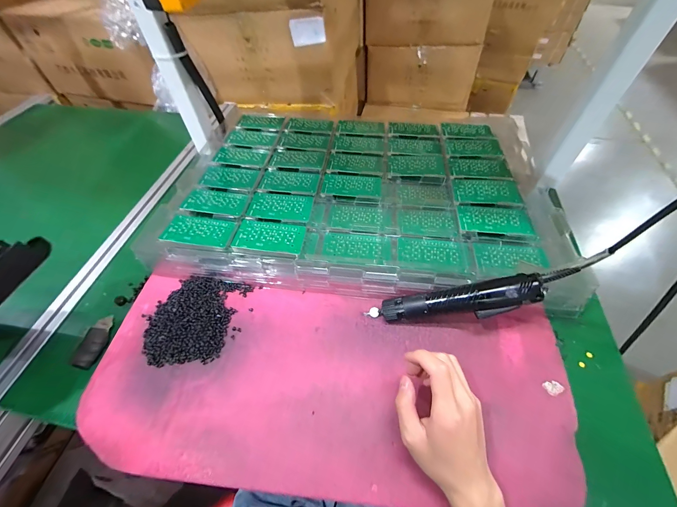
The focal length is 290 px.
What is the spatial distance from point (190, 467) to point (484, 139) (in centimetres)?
73.1

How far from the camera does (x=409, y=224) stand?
0.480 metres

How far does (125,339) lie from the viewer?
416mm

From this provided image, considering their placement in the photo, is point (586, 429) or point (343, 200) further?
point (343, 200)

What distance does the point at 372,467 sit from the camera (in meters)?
0.320

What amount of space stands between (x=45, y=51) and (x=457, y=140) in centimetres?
138.8

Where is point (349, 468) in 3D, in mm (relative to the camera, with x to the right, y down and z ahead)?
(12, 238, 321)

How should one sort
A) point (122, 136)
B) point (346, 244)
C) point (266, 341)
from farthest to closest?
1. point (122, 136)
2. point (346, 244)
3. point (266, 341)

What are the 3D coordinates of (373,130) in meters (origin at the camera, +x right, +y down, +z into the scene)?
(0.079, -0.276, 0.649)

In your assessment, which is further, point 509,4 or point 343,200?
point 509,4

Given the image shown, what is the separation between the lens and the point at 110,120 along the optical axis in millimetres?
784

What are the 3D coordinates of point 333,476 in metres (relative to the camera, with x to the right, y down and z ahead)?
(-0.005, 0.244, 0.317)

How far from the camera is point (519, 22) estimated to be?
1.695 m

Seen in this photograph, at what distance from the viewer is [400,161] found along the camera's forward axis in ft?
1.867

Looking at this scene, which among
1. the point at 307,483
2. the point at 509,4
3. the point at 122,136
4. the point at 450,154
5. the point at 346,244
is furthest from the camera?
the point at 509,4

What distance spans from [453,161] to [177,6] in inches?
20.89

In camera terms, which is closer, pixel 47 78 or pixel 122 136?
pixel 122 136

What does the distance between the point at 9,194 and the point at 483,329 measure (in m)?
1.056

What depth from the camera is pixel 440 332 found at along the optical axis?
41.2 centimetres

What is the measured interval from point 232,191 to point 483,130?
0.545 meters

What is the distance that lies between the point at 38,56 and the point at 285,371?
4.712ft

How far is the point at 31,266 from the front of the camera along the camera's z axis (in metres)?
0.364

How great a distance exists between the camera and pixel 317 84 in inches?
38.70
